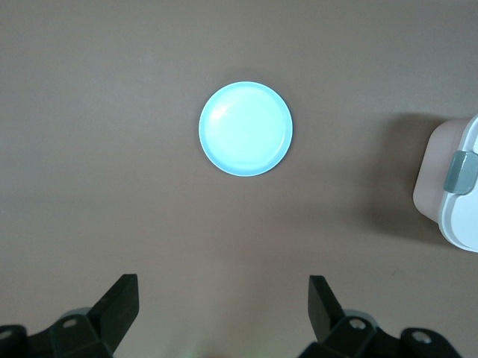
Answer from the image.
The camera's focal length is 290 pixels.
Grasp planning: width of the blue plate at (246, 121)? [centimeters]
Somewhere near 19 cm.

